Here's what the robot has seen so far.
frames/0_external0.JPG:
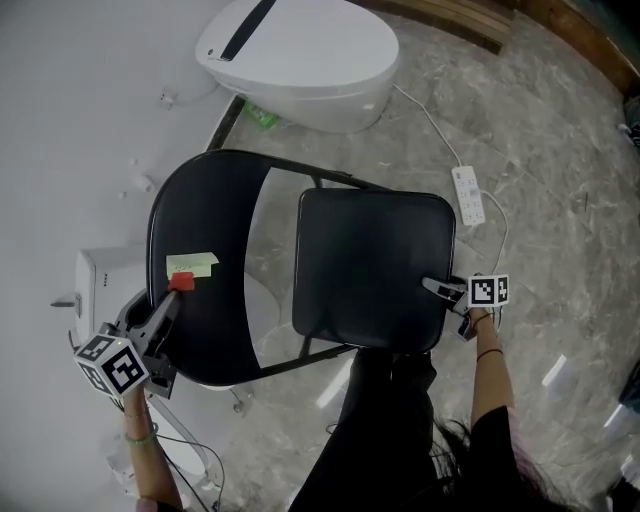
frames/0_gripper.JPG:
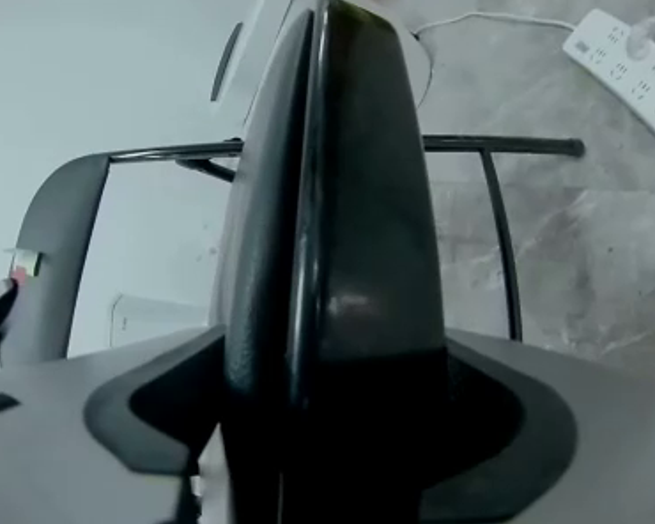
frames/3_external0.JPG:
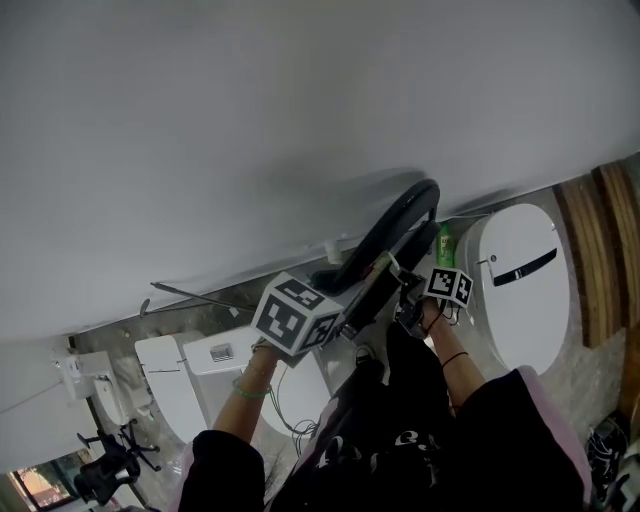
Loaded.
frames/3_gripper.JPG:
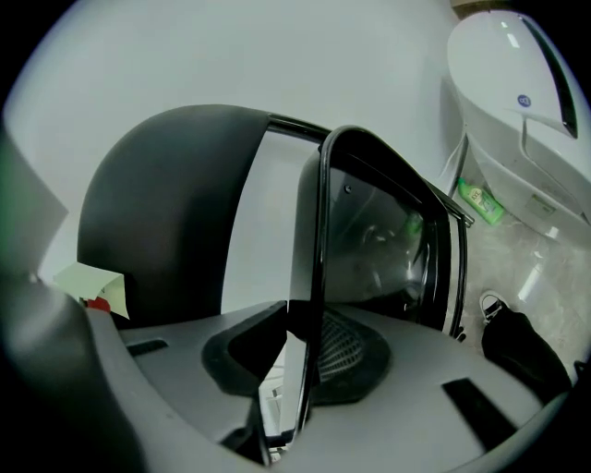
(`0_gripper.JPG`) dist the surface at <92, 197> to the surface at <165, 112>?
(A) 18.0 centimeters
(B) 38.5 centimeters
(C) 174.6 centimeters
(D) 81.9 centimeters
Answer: (D)
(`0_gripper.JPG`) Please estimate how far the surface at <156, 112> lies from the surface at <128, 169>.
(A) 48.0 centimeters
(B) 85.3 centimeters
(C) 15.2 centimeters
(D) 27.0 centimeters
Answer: (D)
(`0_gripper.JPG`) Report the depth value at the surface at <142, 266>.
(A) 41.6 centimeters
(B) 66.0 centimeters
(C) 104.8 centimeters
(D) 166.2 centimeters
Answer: (C)
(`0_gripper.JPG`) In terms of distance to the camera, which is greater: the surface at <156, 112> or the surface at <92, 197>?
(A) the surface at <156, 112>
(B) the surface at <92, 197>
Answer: (A)
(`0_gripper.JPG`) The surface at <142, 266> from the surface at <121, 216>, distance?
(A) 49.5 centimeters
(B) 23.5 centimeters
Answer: (B)
